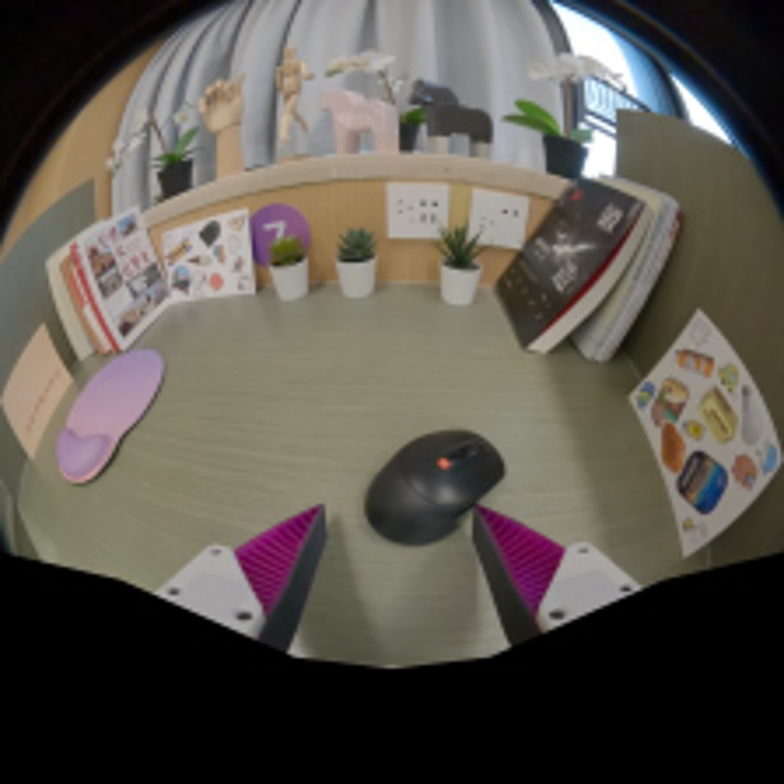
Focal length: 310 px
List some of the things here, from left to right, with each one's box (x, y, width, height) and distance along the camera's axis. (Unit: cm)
- sticker sheet: [161, 210, 95, 91], 42.7 cm
- purple round coaster: [252, 203, 60, 63], 40.1 cm
- small potted succulent: [270, 234, 38, 67], 40.8 cm
- small potted succulent: [336, 228, 42, 70], 40.9 cm
- black computer mouse: [364, 430, 140, 116], 18.5 cm
- small potted succulent: [438, 224, 45, 80], 38.3 cm
- black book: [497, 178, 154, 176], 26.1 cm

